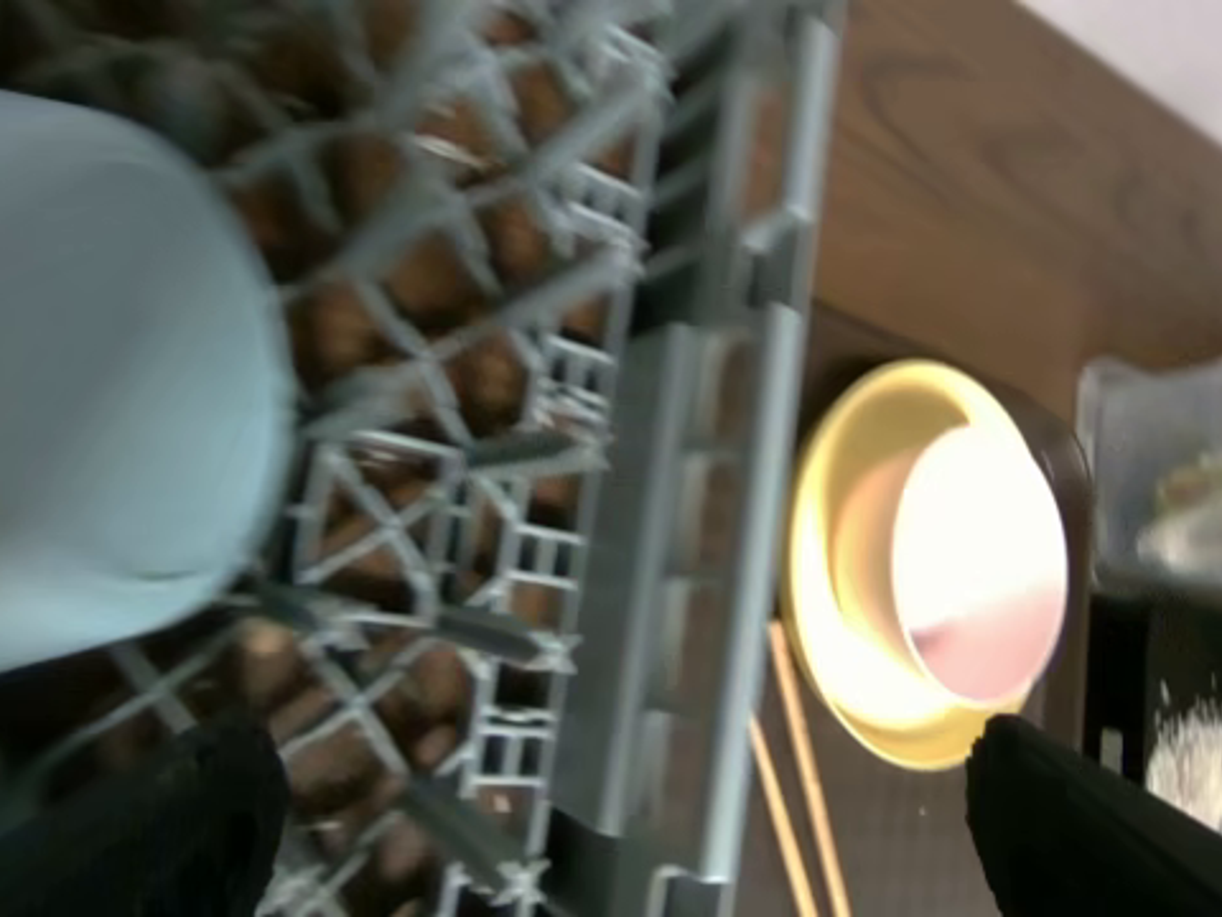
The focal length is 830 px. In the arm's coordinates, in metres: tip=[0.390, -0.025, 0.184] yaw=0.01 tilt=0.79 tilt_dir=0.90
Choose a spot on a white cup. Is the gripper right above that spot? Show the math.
White cup: at (49, 393)
Spot straight below the gripper: (297, 634)
Offset right in the picture: about -0.062 m
Offset up in the picture: about 0.049 m
Picture right, in the arm's axes = (cos(yaw), sin(yaw)) = (cos(0.01), sin(0.01)) = (1.000, 0.010)
Picture up, in the arm's axes = (-sin(yaw), cos(yaw)) = (-0.010, 1.000)
Move = offset right * picture right + offset up * picture up = -0.062 * (1.000, 0.010) + 0.049 * (-0.010, 1.000) = (-0.062, 0.048) m
Goal = tip + move = (0.390, -0.025) + (-0.062, 0.048) = (0.328, 0.023) m
Length of the move = sqrt((-0.062)^2 + 0.048^2) = 0.078 m
Lined up (within 0.02 m)? 0.078 >= 0.02, so no
